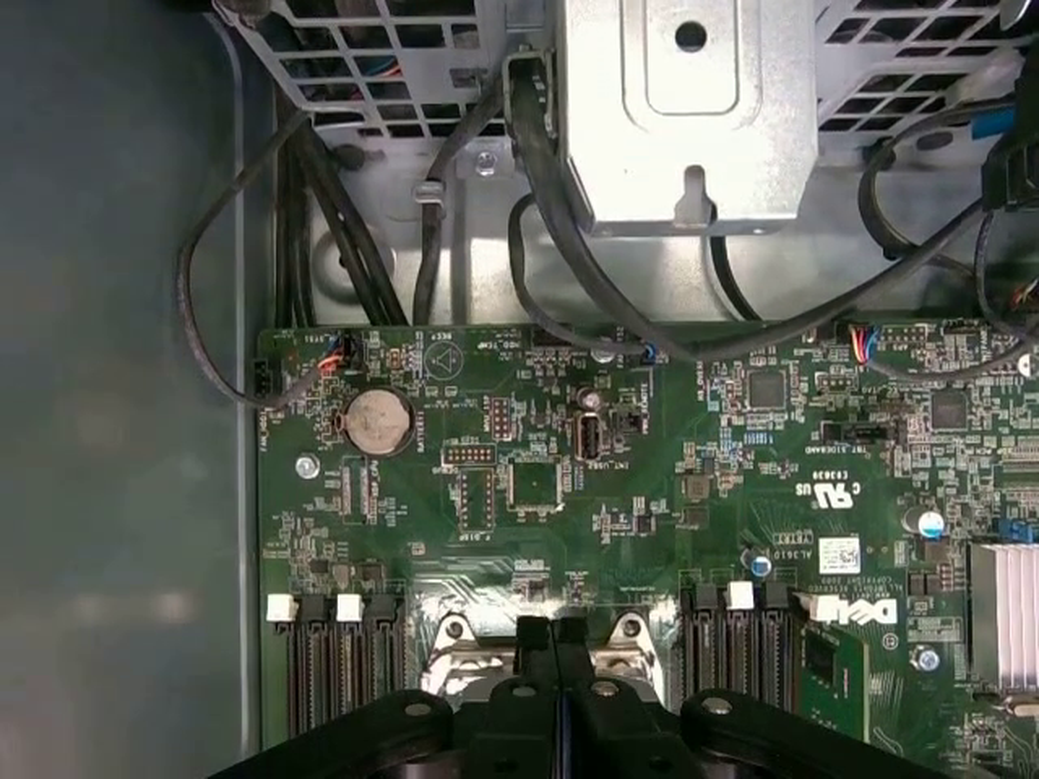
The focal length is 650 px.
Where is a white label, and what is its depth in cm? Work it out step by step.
Position in the image: (838, 552)
Edges: (819, 555), (859, 555)
Size in the image = 859 - 819 = 40 px
True size ≈ 1.3 cm
Depth = focal length * true size / size in the image = 650 * 1.3 / 40 = 21.1 cm
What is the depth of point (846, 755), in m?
0.090
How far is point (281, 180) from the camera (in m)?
0.218
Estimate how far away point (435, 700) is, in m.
0.107
